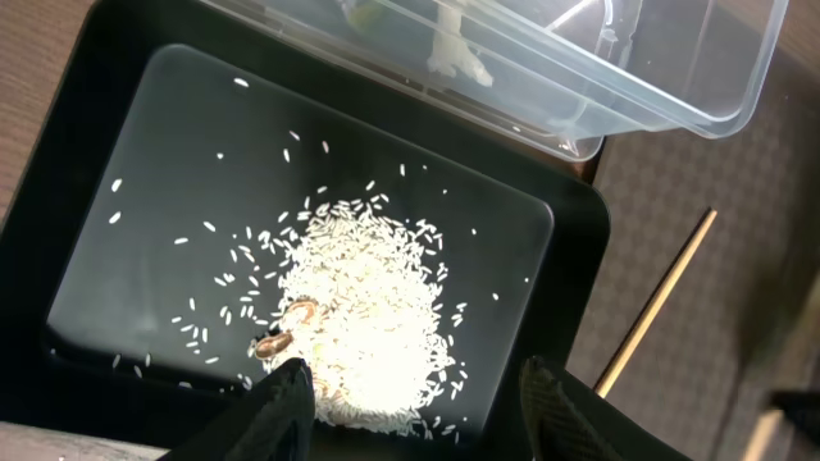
- The black tray at pixel [64, 395] within 280 mm of the fingers' ends?
- Yep
